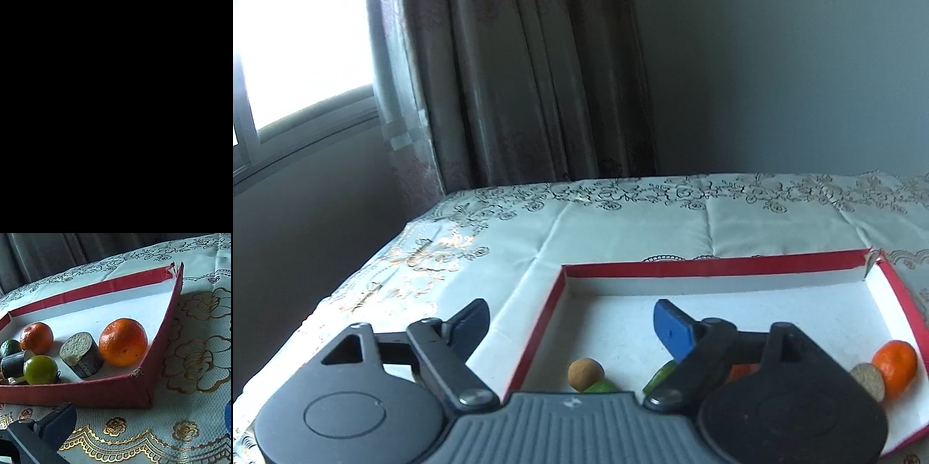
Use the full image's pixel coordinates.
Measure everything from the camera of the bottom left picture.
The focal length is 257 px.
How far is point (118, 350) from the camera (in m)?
0.212
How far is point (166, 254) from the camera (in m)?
0.482
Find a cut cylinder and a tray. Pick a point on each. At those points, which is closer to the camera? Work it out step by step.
Cut cylinder: pixel (81, 354), depth ≈ 21.8 cm
Tray: pixel (51, 389), depth ≈ 18.9 cm
Depths: 18.9 < 21.8
Closer: tray
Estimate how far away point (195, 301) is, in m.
0.291
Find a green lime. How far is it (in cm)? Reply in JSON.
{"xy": [40, 369], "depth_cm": 22.7}
